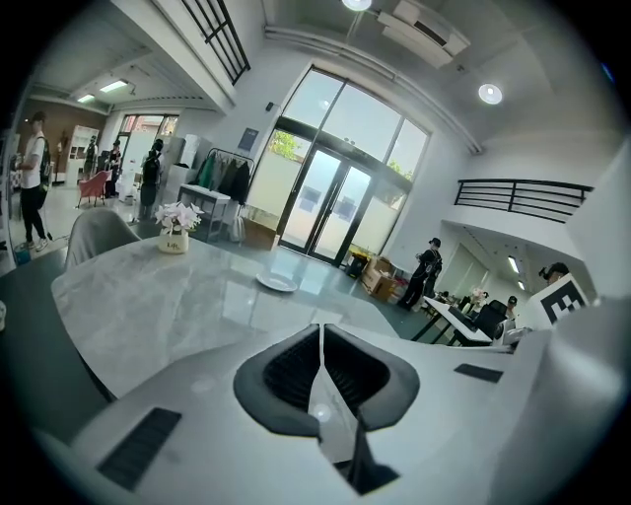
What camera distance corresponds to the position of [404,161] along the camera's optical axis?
10.059 ft

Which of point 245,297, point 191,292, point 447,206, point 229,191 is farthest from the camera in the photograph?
point 447,206

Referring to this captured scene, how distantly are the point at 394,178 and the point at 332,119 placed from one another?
1.951 meters

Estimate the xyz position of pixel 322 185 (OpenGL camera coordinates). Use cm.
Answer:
(9.4, 143.3, -307.2)

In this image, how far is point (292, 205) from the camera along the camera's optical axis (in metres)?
3.083

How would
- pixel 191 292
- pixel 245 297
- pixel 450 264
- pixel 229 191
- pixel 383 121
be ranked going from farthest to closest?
pixel 450 264 → pixel 383 121 → pixel 229 191 → pixel 245 297 → pixel 191 292

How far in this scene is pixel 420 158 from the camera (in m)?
3.047

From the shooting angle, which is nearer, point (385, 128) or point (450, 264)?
point (385, 128)

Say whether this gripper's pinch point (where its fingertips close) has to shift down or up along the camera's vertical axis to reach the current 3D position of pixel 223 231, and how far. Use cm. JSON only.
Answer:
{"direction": "up", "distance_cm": 45.7}

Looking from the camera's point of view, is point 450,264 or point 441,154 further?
point 450,264

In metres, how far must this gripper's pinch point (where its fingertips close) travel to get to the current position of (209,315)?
0.359

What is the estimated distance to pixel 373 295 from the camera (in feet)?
9.163

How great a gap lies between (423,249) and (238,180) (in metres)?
4.466

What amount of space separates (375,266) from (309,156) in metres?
2.738

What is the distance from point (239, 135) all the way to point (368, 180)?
2889mm

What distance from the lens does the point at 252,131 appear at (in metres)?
2.271

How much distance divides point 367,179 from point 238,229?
293.3 cm

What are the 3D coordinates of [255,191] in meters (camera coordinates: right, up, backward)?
(-1.333, 1.280, -2.908)

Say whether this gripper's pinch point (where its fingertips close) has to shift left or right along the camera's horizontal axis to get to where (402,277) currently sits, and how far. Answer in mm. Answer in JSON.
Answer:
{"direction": "right", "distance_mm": 1930}

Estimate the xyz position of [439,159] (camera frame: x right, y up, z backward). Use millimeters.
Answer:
(3101, 2385, -2832)

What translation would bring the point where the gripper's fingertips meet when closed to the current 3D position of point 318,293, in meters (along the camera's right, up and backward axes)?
(-0.006, -0.136, -0.553)

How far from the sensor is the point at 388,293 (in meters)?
2.811

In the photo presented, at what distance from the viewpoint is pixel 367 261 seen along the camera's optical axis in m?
3.337

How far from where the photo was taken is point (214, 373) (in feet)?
0.535

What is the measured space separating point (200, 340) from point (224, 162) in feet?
10.076

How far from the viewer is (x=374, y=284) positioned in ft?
9.237

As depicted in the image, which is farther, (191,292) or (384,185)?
(384,185)
